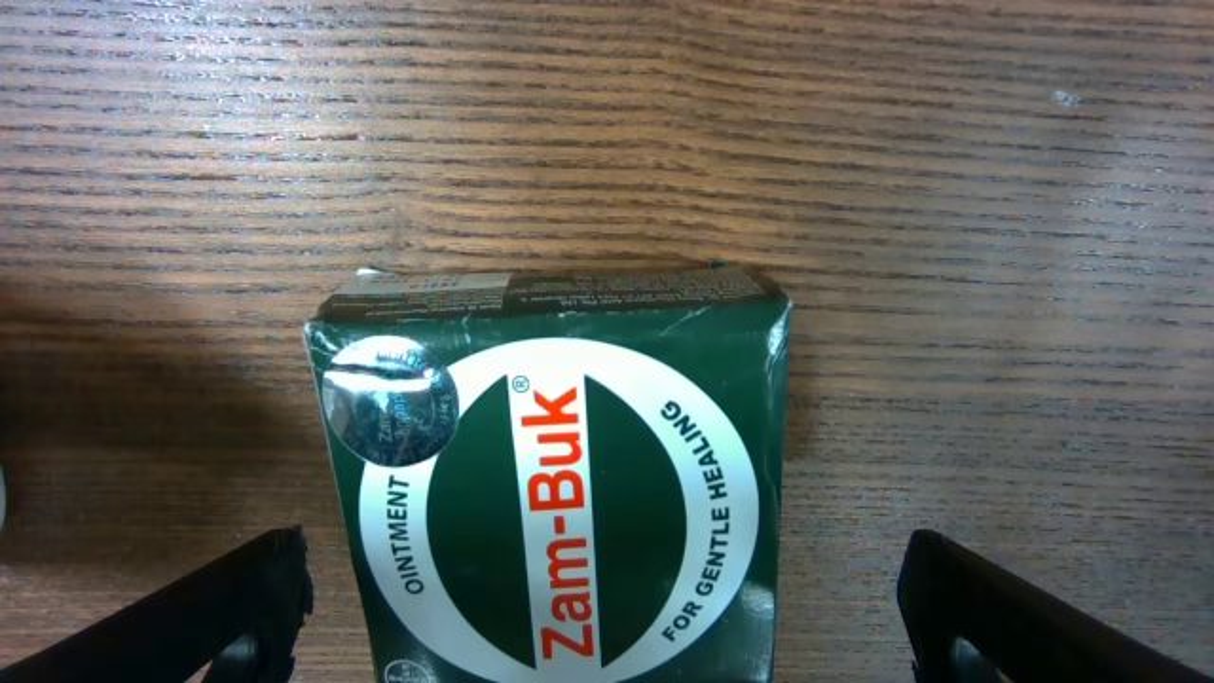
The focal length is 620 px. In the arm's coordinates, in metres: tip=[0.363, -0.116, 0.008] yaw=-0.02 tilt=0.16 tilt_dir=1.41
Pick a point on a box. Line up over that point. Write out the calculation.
Box: at (554, 405)
Spot straight below the gripper: (602, 561)
Error right in the picture ≈ -0.007 m
Error up in the picture ≈ 0.029 m
Picture right, in the arm's axes = (cos(yaw), sin(yaw)) = (cos(-0.02), sin(-0.02)) = (1.000, -0.020)
Picture up, in the arm's axes = (-sin(yaw), cos(yaw)) = (0.020, 1.000)
Move = error right × picture right + error up × picture up = -0.007 × (1.000, -0.020) + 0.029 × (0.020, 1.000) = (-0.006, 0.029) m
Target = tip + move = (0.363, -0.116) + (-0.006, 0.029) = (0.357, -0.087) m
Distance to move = √((-0.006)² + 0.029²) = 0.030 m
Lined up already (within 0.02 m)? 0.030 ≥ 0.02, so no
